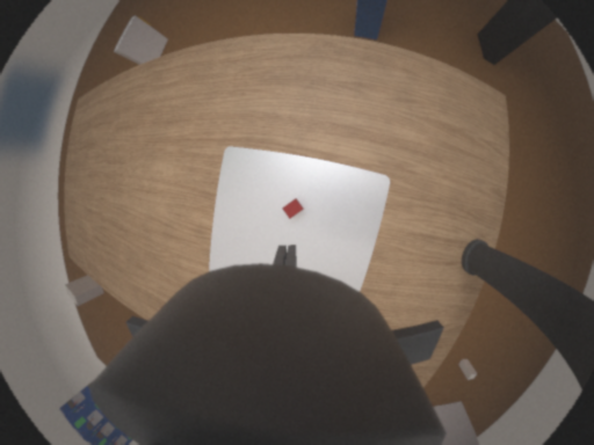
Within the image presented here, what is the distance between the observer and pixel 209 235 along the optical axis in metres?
0.48

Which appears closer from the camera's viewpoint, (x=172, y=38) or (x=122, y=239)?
(x=122, y=239)

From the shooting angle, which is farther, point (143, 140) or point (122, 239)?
point (122, 239)

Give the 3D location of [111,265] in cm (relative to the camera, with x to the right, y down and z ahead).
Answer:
(-75.7, 17.8, 58.9)

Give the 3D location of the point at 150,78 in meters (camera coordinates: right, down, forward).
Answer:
(-0.493, -0.485, 0.445)

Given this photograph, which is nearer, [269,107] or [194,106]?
[269,107]

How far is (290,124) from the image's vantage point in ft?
1.33

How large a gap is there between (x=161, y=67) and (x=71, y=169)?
2.679ft

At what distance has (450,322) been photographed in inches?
16.05

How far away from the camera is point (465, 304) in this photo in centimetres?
39.4

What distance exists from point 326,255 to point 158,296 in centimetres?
56.8

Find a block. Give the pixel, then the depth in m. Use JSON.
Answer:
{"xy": [292, 208], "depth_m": 0.407}

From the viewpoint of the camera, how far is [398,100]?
359 millimetres

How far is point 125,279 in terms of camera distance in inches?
22.81

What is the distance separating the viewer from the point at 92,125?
20.64 inches

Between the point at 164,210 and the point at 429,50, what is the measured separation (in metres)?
1.81

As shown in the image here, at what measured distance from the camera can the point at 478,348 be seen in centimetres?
111.0

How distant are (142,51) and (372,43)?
6.424ft
